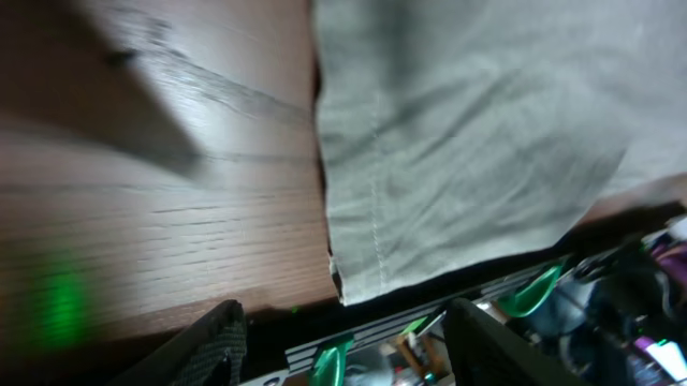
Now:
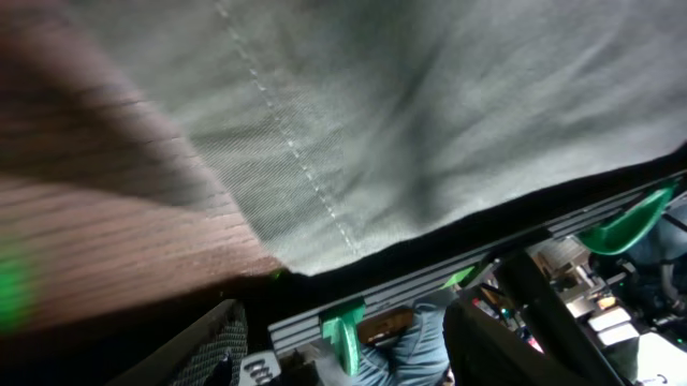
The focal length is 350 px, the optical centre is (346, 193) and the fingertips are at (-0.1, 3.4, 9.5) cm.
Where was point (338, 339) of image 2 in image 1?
[324, 370]
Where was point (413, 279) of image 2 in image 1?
[388, 321]
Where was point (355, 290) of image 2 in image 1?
[348, 327]
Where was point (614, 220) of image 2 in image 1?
[523, 289]
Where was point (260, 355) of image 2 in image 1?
[276, 373]
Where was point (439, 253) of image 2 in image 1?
[410, 302]
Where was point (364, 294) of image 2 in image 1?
[353, 331]
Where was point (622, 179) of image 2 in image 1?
[529, 259]
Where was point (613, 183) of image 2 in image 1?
[524, 262]
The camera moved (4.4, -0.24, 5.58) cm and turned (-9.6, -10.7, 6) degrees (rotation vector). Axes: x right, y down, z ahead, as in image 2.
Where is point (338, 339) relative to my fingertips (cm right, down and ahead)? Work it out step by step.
In image 1: (324, 370)
Lens distortion: small
With the camera's turn undone = (324, 370) rotated by (9.6, 10.7, -6) degrees = (404, 301)
Parallax in x = 404 - 338 = 66 px
Pixels from centre = 404 - 346 = 58 px
Depth = (focal length · move right - pixels from centre · move ahead) / parallax = (350 · 4.4 - 58 · 5.58) / 66 = (1540 - 323.64) / 66 = 1216.36 / 66 = 18.4 cm
Right of the camera = (x - centre x) · depth / focal length = (338 - 346) · 18.4 / 350 = -0.4 cm
Down from the camera = (y - centre y) · depth / focal length = (339 - 193) · 18.4 / 350 = 7.7 cm
From the fingertips = (right, down, depth) - fingertips = (-0.4, 7.7, 18.4) - (-0.1, 3.4, 9.5) = (-0.3, 4.3, 8.9) cm
Between the fingers? no
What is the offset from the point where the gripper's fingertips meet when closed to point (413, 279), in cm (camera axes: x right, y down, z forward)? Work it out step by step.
In image 1: (388, 321)
Lens distortion: small
With the camera's turn undone = (388, 321) rotated by (9.6, 10.7, -6) degrees = (463, 253)
Parallax in x = 463 - 413 = 50 px
Pixels from centre = 463 - 346 = 117 px
Depth = (focal length · move right - pixels from centre · move ahead) / parallax = (350 · 4.4 - 117 · 5.58) / 50 = (1540 - 652.86) / 50 = 887.14 / 50 = 17.7 cm
Right of the camera = (x - centre x) · depth / focal length = (413 - 346) · 17.7 / 350 = 3.4 cm
Down from the camera = (y - centre y) · depth / focal length = (279 - 193) · 17.7 / 350 = 4.3 cm
From the fingertips = (right, down, depth) - fingertips = (3.4, 4.3, 17.7) - (-0.1, 3.4, 9.5) = (3.5, 0.9, 8.2) cm
Between the fingers? no
